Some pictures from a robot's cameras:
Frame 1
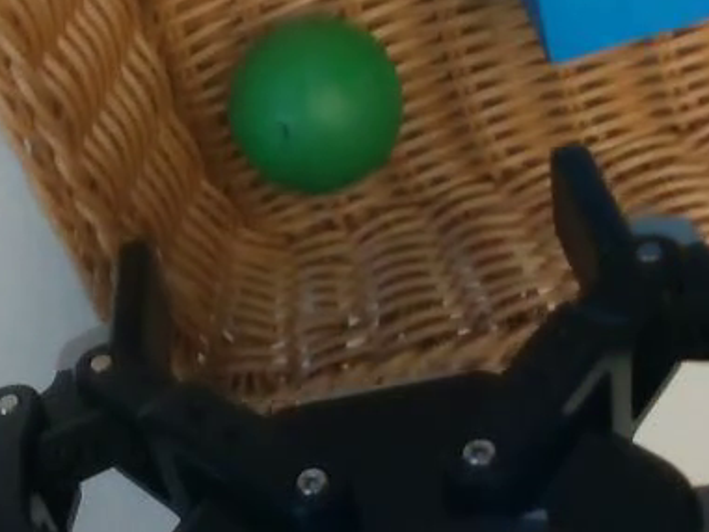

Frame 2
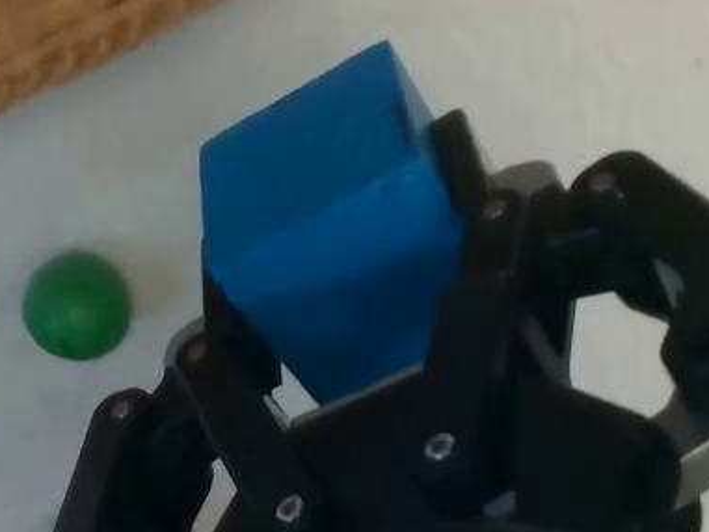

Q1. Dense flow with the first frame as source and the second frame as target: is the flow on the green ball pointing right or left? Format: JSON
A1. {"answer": "left"}

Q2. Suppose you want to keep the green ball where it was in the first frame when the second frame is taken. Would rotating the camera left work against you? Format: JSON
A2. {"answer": "no"}

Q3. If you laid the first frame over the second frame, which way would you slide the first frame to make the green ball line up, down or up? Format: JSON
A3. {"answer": "down"}

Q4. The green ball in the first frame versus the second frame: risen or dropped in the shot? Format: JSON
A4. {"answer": "risen"}

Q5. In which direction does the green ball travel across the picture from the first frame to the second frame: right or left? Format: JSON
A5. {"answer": "left"}

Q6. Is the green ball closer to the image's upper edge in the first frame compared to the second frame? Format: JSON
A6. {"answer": "yes"}

